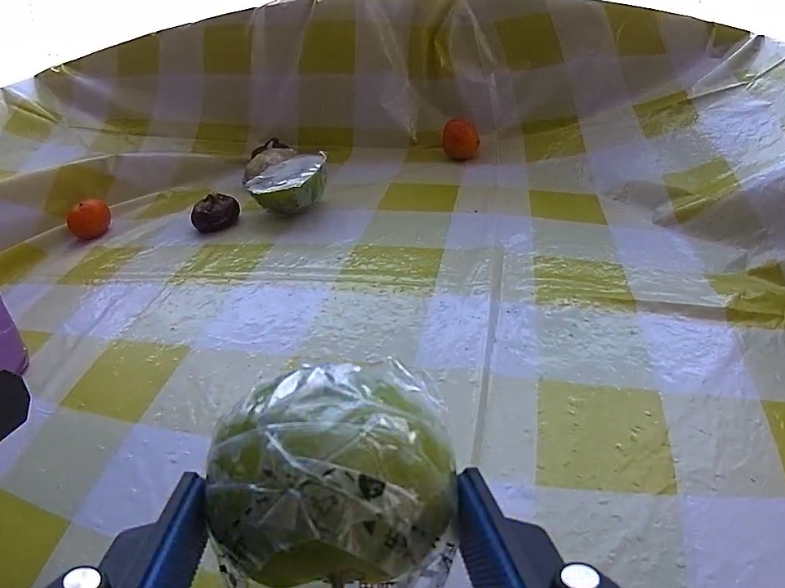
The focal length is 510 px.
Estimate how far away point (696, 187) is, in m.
0.281
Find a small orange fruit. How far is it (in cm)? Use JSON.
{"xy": [459, 138], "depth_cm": 41.3}
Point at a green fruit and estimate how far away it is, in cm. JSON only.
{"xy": [332, 466], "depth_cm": 9.6}
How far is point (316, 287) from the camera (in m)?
0.285
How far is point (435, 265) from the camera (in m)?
0.288
